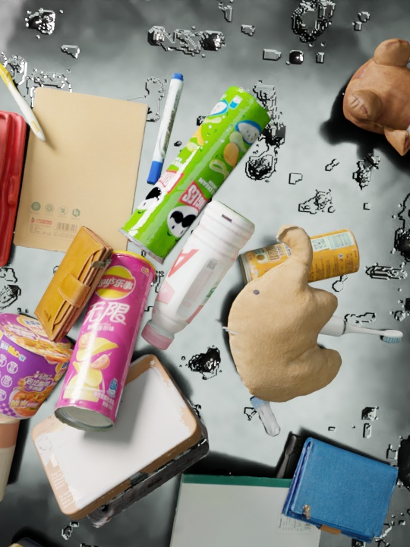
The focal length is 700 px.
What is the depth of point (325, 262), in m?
0.860
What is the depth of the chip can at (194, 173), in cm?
87.9
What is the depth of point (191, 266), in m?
0.843
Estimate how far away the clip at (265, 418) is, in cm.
90.7
